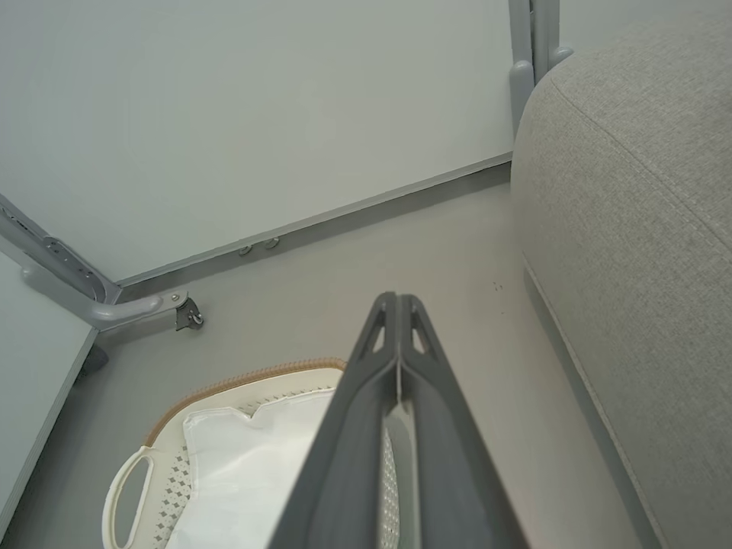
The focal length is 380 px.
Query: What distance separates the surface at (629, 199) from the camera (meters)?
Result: 0.241 m
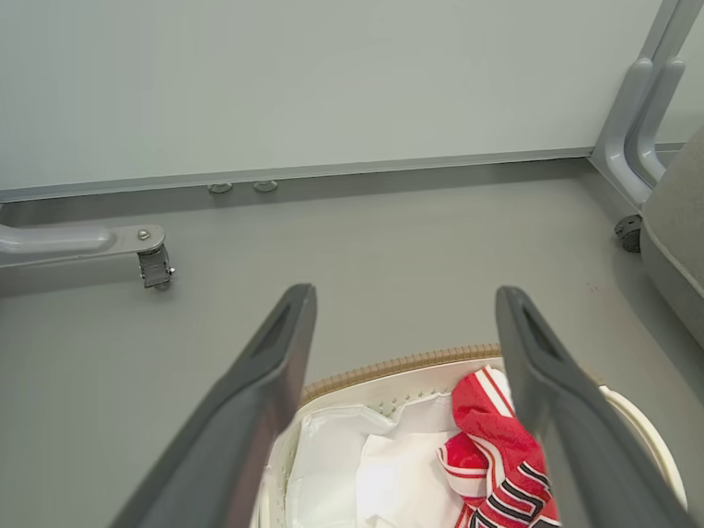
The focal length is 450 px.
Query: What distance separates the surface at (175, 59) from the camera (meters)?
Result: 0.555 m
